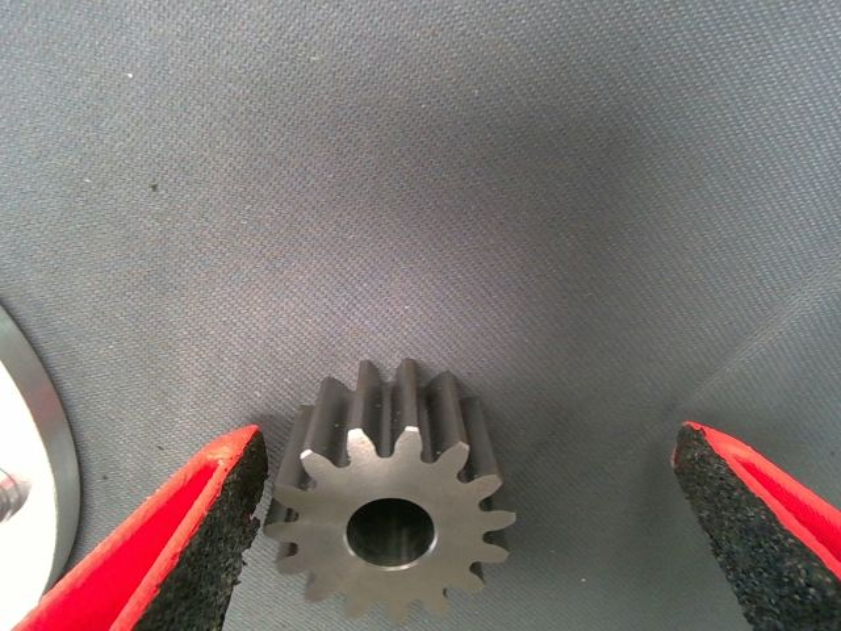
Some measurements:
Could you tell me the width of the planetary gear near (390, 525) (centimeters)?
3.8 centimeters
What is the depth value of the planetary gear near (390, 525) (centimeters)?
9.0 centimeters
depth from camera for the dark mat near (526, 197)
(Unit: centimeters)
9.0 centimeters
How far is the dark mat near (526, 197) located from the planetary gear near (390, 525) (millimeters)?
63 millimeters
